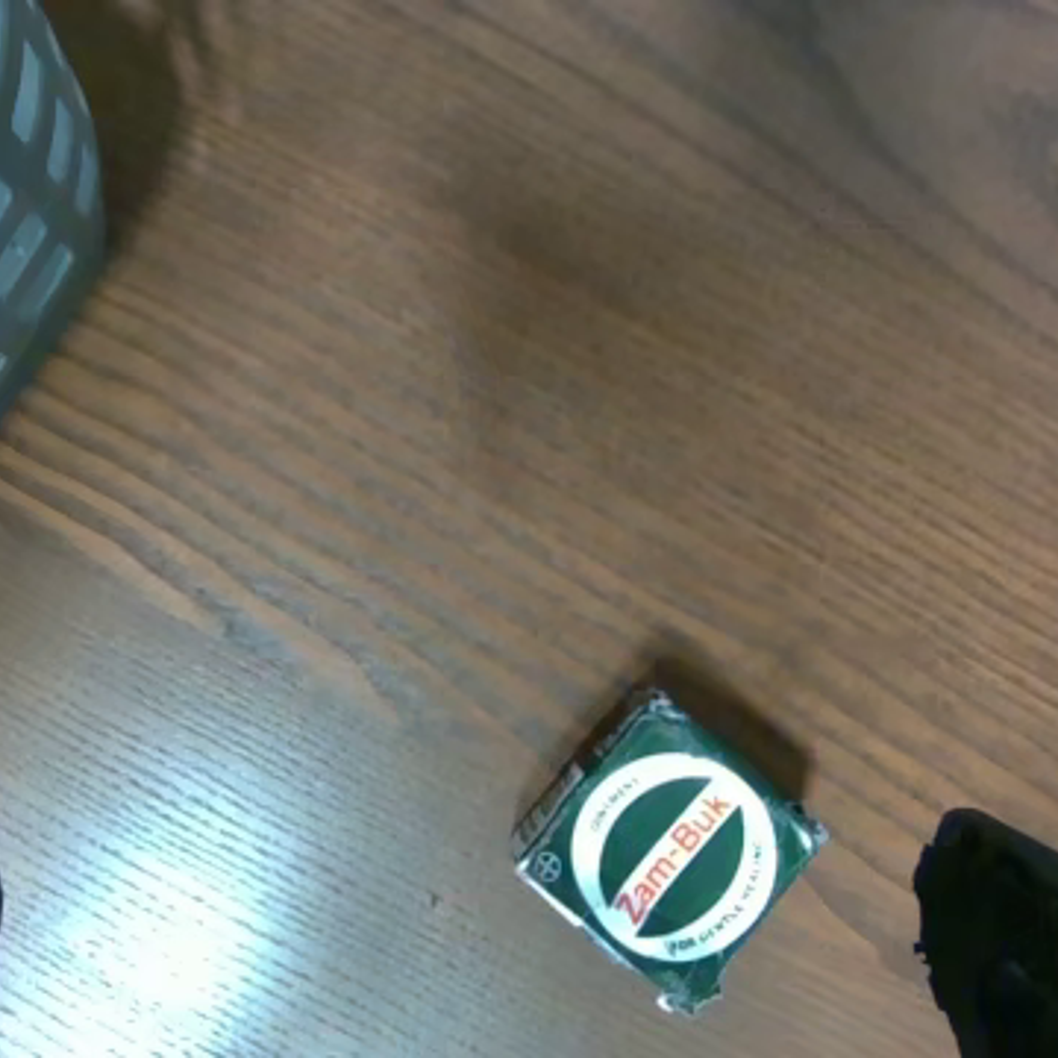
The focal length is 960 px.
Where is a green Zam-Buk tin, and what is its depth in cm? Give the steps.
Pixel: (662, 841)
Edges: (593, 935), (743, 762)
Span in pixels = √((743 - 593)² + (935 - 762)²) = 229 px
Physical span ≈ 6.2 cm
Depth = focal length × physical span / span in pixels = 960 × 6.2 / 229 = 26.0 cm
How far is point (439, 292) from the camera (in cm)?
29.2
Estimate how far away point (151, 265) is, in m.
0.291
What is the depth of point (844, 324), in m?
0.293
